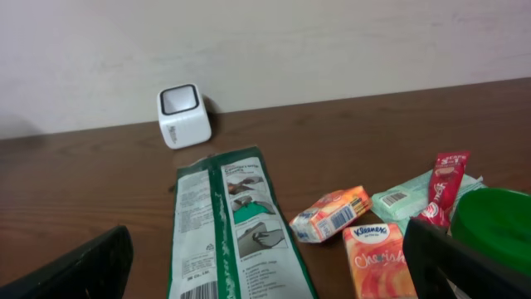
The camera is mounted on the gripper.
Only counting the approach direction, the red packet at (x=449, y=170) is forward of the fingertip plane by 18.9 cm.
Taken left-right from the claw, the pale green packet at (x=399, y=203) is located 14.6 cm to the right.
Measured against the claw, the barcode at (x=343, y=216) lies right.
Laterally, the red packet at (x=449, y=170) lies away from the gripper tips by 20.6 cm to the right.
For the fingertips to be even with the pale green packet at (x=399, y=203), the arm must advance 16.7 cm.
